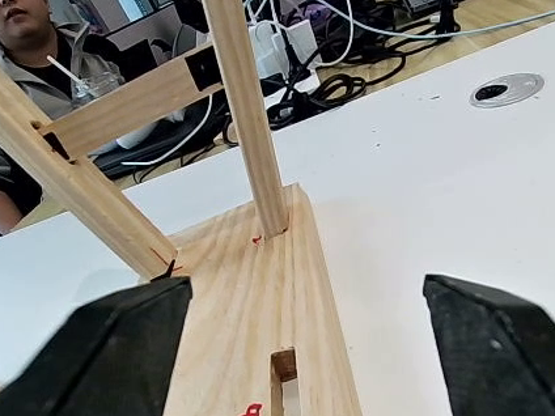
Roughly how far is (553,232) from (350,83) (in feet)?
1.252

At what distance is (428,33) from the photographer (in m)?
0.602

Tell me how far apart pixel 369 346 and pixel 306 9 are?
61.1 centimetres

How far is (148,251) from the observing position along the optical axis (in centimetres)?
28.0

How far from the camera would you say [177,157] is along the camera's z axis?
2.103ft

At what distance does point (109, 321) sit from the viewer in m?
0.069

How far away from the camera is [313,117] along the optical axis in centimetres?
50.9

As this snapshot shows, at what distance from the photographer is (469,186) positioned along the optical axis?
26.3 cm

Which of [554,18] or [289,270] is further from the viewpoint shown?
[554,18]

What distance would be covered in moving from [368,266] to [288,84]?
39.5 centimetres

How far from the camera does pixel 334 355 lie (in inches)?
6.62

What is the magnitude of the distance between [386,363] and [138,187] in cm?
47.5

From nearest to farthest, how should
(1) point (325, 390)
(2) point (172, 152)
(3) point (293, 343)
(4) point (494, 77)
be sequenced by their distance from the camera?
(1) point (325, 390) < (3) point (293, 343) < (4) point (494, 77) < (2) point (172, 152)

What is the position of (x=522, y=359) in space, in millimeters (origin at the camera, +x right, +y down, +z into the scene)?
(37, 23, 55)

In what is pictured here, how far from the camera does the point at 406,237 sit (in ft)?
0.811

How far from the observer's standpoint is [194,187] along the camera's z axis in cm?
48.2

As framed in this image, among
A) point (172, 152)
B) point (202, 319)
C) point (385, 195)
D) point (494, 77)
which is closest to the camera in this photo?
point (202, 319)

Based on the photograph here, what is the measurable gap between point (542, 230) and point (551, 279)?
37 millimetres

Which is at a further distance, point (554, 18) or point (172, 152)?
point (172, 152)

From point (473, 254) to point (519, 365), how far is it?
17.1 centimetres

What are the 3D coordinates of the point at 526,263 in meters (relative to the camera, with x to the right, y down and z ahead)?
(0.126, 0.028, 0.190)

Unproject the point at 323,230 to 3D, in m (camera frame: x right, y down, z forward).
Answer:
(0.035, 0.017, 0.296)

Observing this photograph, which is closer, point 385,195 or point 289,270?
point 289,270
